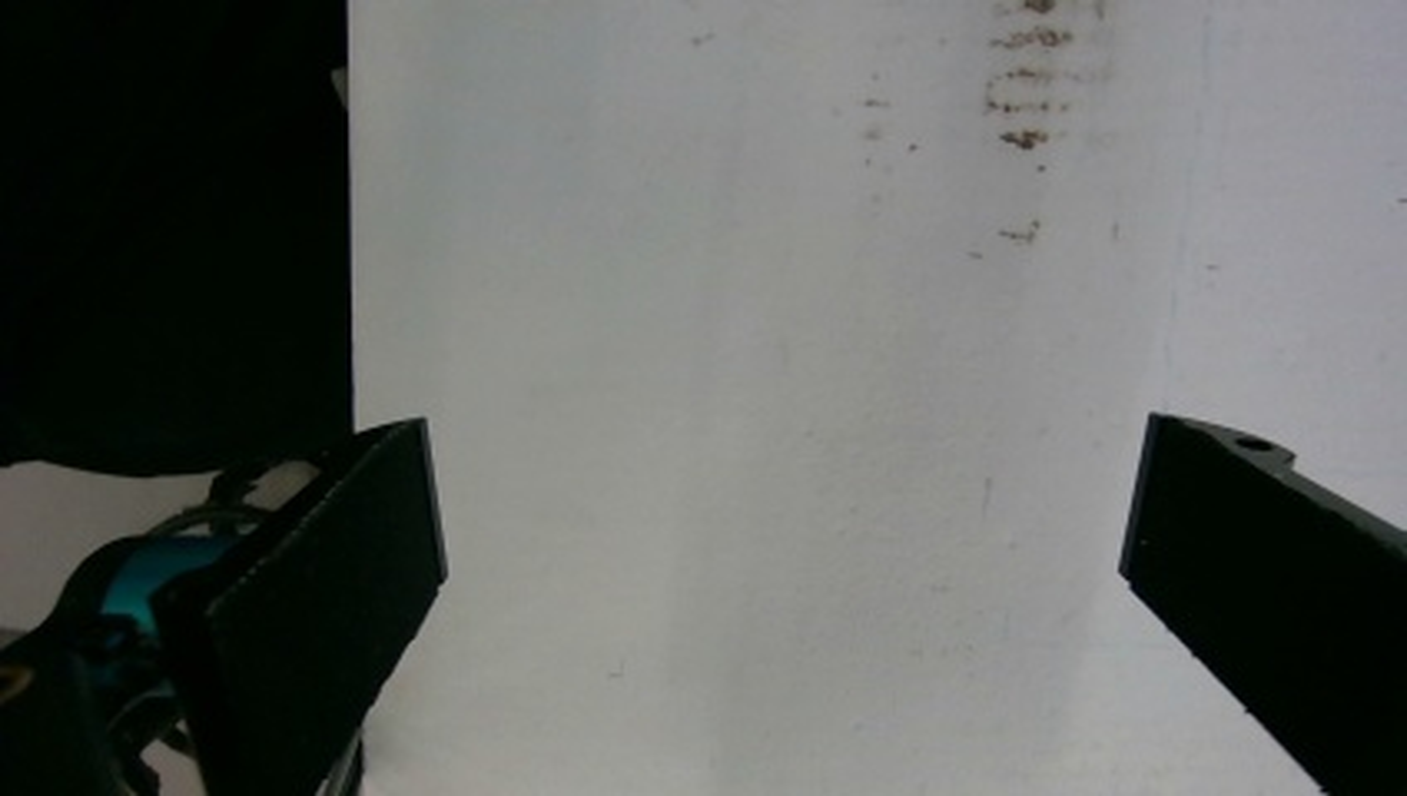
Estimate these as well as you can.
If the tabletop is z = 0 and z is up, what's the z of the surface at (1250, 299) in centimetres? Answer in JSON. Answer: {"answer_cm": 0.0}
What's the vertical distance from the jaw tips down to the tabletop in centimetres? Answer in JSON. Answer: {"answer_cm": 15.2}
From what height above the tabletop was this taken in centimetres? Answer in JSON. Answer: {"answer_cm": 26.3}
